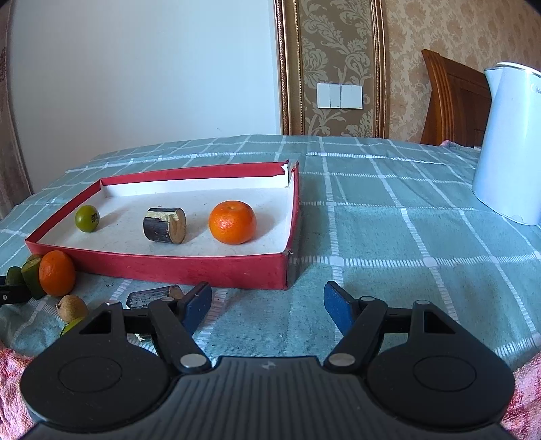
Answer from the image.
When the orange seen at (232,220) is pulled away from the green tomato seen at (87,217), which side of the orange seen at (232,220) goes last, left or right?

Left.

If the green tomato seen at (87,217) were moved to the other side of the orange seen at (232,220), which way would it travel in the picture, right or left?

Right.

